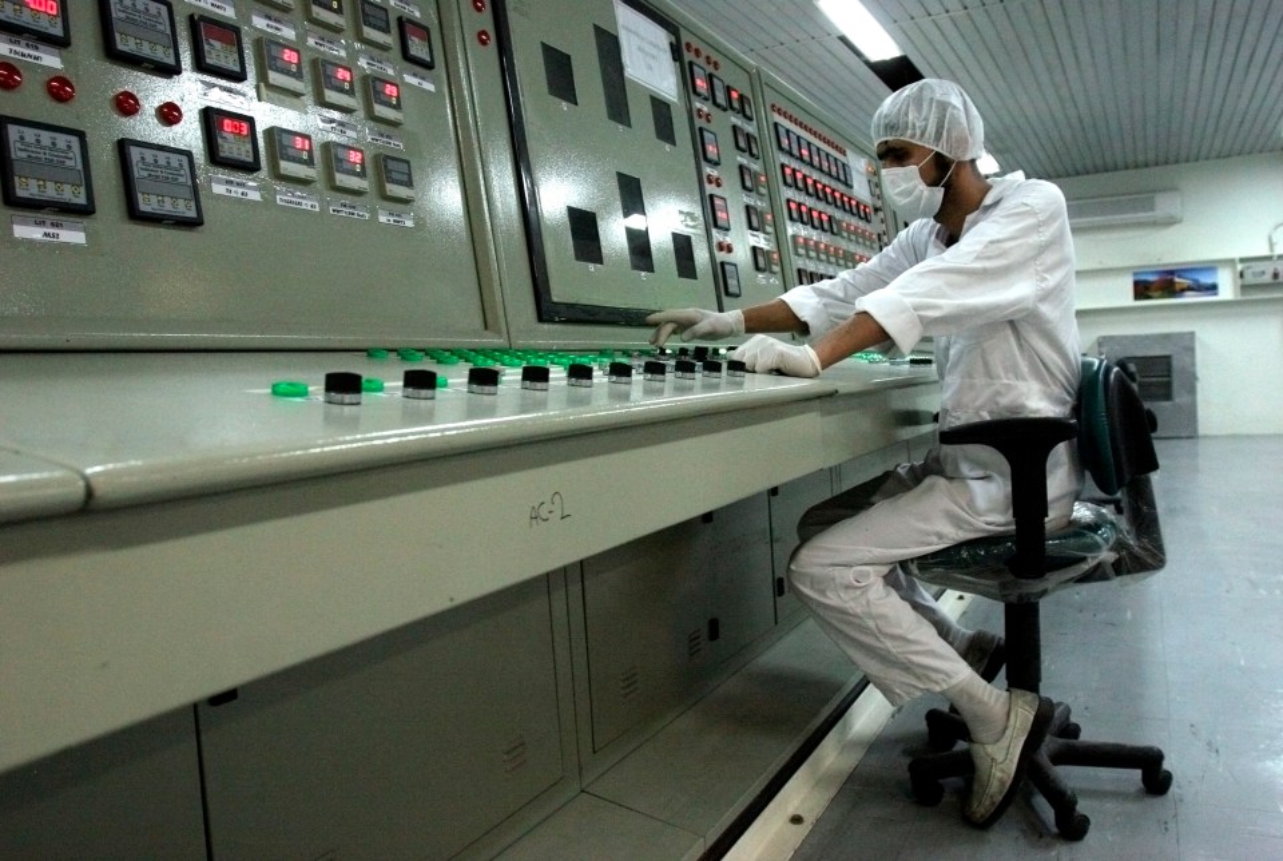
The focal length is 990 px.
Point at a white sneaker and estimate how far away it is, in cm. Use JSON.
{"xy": [1007, 757], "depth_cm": 178.0}
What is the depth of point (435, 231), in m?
1.599
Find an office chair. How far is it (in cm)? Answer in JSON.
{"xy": [1051, 570], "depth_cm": 169.0}
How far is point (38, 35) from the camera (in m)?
1.188
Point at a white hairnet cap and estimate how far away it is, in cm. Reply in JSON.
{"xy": [932, 119], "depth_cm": 195.5}
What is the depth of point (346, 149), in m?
1.476
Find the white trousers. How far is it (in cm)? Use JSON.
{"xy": [877, 582], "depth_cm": 179.8}
